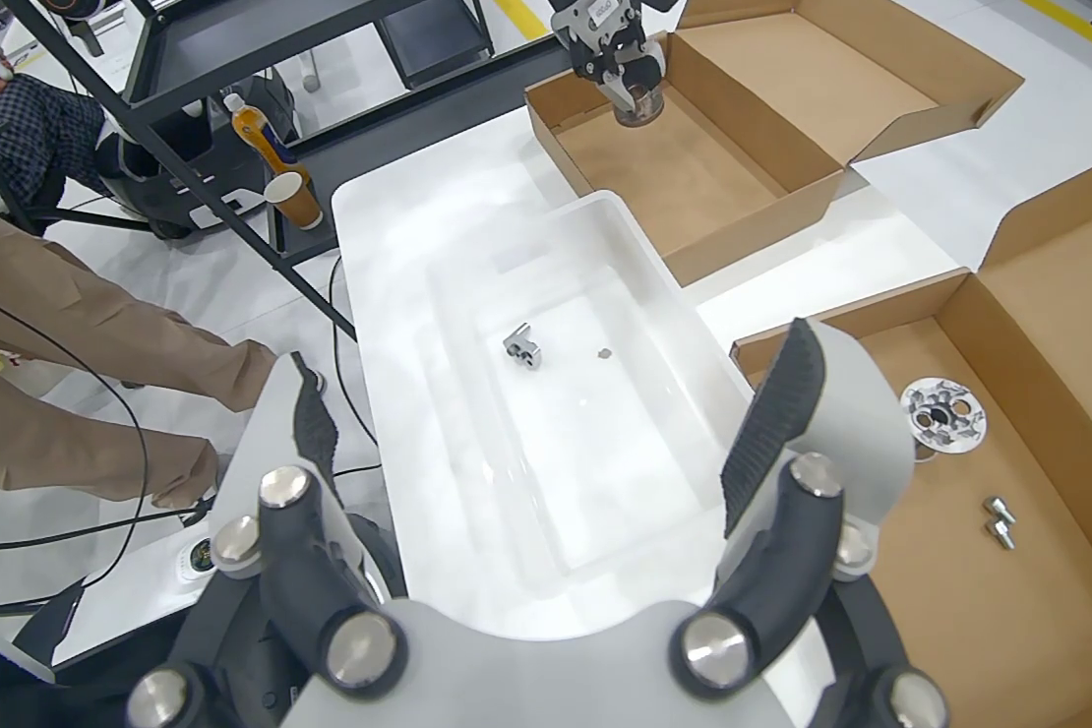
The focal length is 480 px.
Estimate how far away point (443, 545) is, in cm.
39.4
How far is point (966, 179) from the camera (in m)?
1.182
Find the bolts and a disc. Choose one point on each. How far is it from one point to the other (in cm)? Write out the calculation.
Bolts: at (1000, 525), depth ≈ 33.1 cm
Disc: at (941, 416), depth ≈ 33.1 cm
Offset across the image ≈ 9.6 cm
Depth offset = 33.1 − 33.1 = 0.0 cm
Distance = √(offset across the image² + depth offset²) = √(9.6² + 0.0²) = 9.6 cm
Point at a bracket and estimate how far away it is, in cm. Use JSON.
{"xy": [525, 348], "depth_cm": 46.1}
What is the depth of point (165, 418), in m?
1.271
